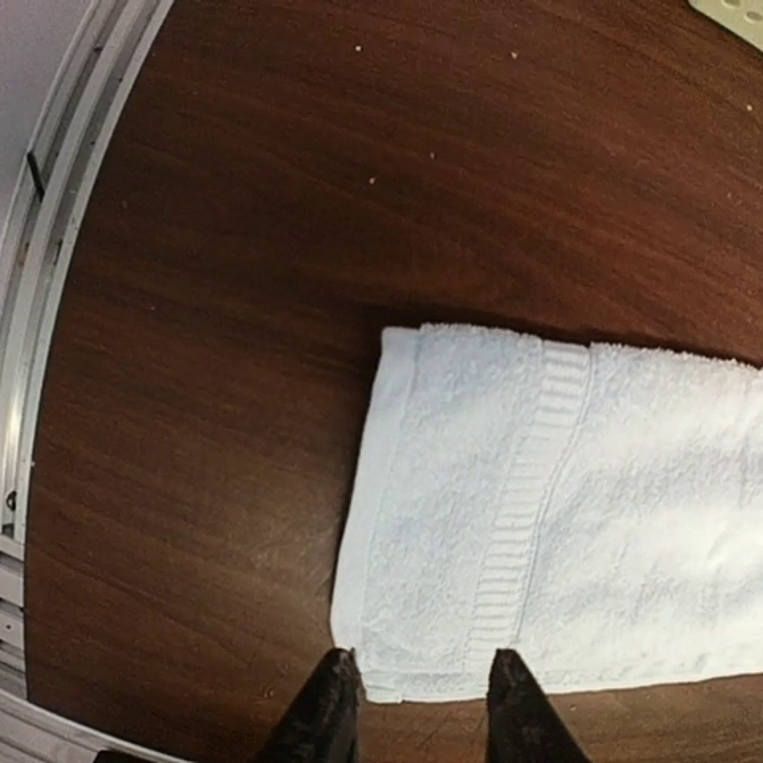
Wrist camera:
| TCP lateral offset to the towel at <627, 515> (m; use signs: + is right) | 0.092 |
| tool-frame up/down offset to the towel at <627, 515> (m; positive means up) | -0.054 |
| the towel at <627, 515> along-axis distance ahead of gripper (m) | 0.120 |
